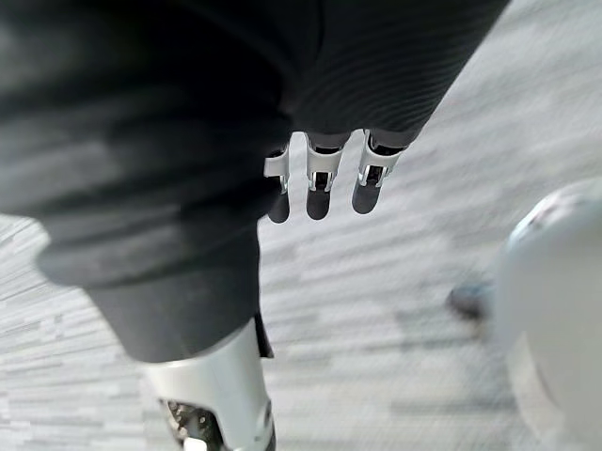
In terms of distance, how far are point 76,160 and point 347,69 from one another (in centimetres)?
5.7

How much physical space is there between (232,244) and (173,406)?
4.1 cm

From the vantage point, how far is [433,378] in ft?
1.73

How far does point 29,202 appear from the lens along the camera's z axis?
4.6cm

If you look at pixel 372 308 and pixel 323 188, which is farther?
pixel 372 308

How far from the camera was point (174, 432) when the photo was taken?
0.07 meters

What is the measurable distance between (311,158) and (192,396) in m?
0.12

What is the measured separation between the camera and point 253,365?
0.244 feet

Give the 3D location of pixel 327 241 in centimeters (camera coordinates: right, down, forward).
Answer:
(7.5, 0.7, 63.0)

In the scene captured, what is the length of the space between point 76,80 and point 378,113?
0.248ft

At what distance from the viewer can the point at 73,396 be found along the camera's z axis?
1.01 metres

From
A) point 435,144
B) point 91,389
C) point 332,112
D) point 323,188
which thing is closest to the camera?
point 332,112

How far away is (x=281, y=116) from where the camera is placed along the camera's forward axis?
0.202 feet

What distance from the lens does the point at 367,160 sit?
0.482ft

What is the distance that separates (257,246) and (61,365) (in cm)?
140.5

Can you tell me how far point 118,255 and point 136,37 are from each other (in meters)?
0.04

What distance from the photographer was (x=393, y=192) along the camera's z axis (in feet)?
1.89

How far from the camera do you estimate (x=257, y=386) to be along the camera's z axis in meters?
0.08

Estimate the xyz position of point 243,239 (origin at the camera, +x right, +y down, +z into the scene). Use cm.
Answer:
(-1.2, 0.0, 6.5)

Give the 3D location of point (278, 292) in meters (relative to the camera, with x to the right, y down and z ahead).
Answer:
(-0.036, 0.131, 0.676)

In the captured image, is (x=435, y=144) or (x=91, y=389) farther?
(x=91, y=389)

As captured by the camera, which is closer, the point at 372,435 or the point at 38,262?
the point at 38,262

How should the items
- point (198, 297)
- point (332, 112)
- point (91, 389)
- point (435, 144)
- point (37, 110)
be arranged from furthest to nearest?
point (91, 389) > point (435, 144) > point (332, 112) > point (198, 297) > point (37, 110)
